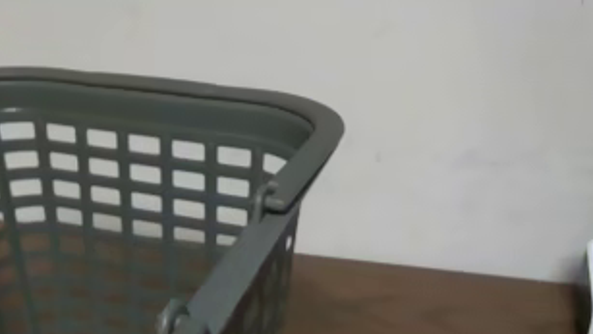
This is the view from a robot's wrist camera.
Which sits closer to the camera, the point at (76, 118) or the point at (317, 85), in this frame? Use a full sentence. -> Measured from the camera, the closer of the point at (76, 118) and the point at (317, 85) is the point at (76, 118).
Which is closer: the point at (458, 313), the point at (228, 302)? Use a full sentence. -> Looking at the point at (458, 313) and the point at (228, 302), the camera sits closer to the point at (228, 302).
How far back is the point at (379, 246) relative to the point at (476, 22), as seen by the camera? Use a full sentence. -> The extra depth of the point at (379, 246) over the point at (476, 22) is 108 millimetres.
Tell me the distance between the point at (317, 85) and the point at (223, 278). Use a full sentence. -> As the crow flies, the point at (317, 85) to the point at (223, 278) is 494 millimetres.
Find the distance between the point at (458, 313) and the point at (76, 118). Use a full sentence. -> A straight line from the point at (458, 313) to the point at (76, 118) would be 449 millimetres long.
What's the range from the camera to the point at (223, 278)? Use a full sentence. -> The camera's distance to the point at (223, 278) comes out to 239 millimetres.
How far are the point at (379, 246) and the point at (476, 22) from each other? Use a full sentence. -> The distance from the point at (379, 246) to the point at (476, 22) is 279 millimetres.
